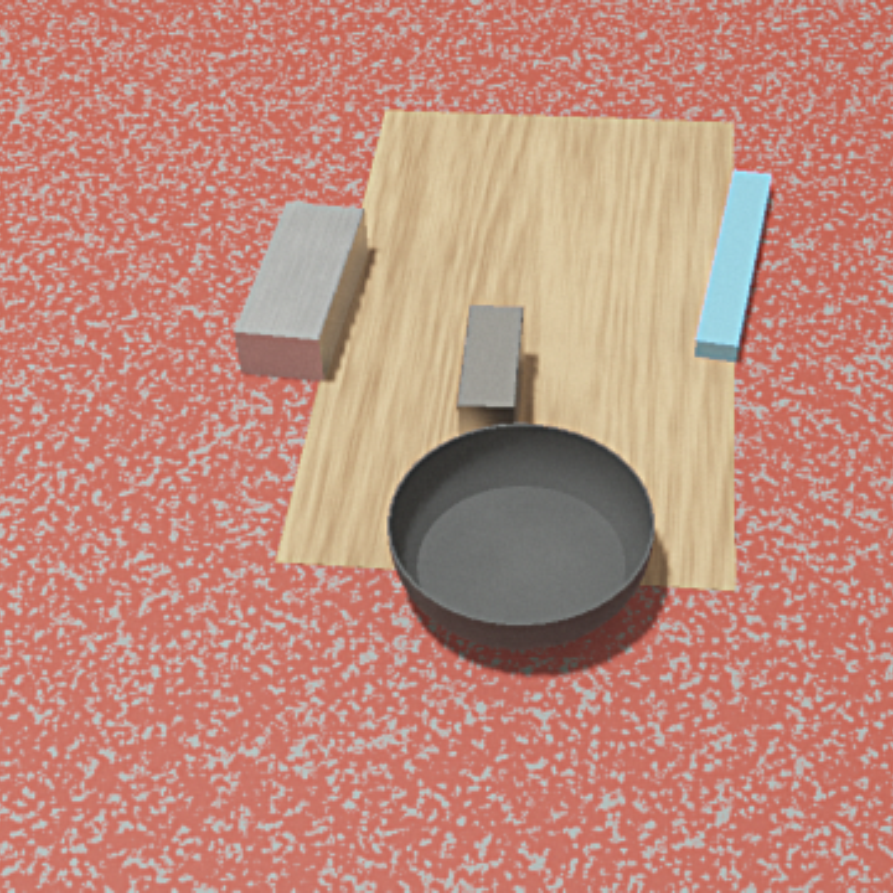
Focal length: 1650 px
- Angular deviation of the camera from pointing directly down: 44°
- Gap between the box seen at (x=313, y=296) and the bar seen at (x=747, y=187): 19 cm
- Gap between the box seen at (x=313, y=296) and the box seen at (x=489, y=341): 7 cm
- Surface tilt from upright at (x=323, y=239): 90°
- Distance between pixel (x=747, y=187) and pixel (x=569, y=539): 27 cm
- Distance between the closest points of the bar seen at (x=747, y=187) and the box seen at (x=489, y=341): 9 cm
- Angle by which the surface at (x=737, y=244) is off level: 0°
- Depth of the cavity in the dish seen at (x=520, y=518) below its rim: 3 cm
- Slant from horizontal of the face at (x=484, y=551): 0°
